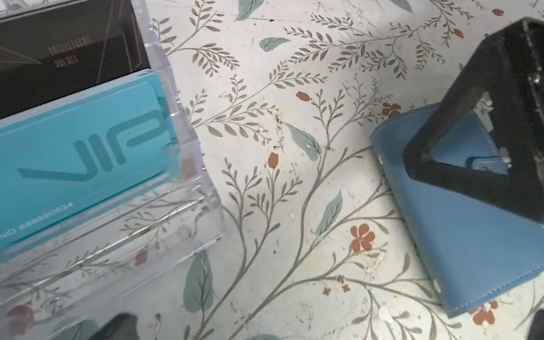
Prompt: With the point at (x=271, y=163) as zero, what's the depth of the point at (x=488, y=6)? A rough figure will do.
Response: It's 8 cm farther away.

Prompt: With the point at (x=7, y=269) as zero, what's the depth of the point at (x=534, y=6)? A rough figure will do.
Response: It's 14 cm farther away.

Prompt: With the point at (x=27, y=32) as zero, what's the depth of the point at (x=23, y=291)? A rough figure will do.
Response: It's 5 cm farther away.

Prompt: What's the distance from my viewpoint to the point at (x=257, y=171)? A rough figure will do.
Response: 24 cm or so.

Prompt: distance from the point at (x=23, y=291) to the point at (x=7, y=269)? A rough figure will do.
Response: The distance is about 2 cm.

Prompt: need distance the point at (x=27, y=32) to the point at (x=257, y=171)
A rough figure will do.
Response: About 13 cm.

